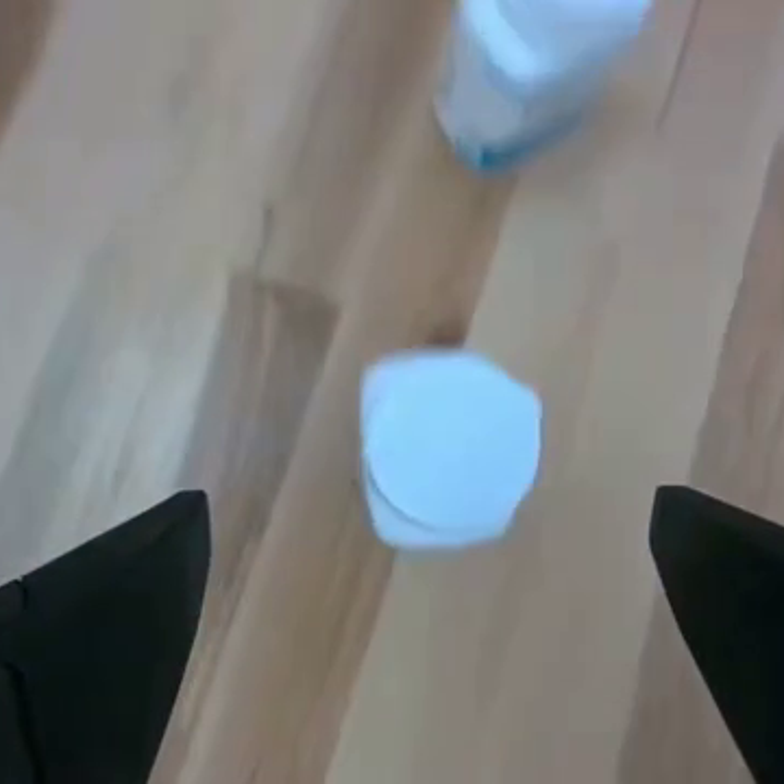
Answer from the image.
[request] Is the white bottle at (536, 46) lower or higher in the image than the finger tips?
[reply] higher
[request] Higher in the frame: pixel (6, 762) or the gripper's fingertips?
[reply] the gripper's fingertips
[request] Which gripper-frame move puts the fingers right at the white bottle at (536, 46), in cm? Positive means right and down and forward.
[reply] [3.4, -8.0, 10.9]
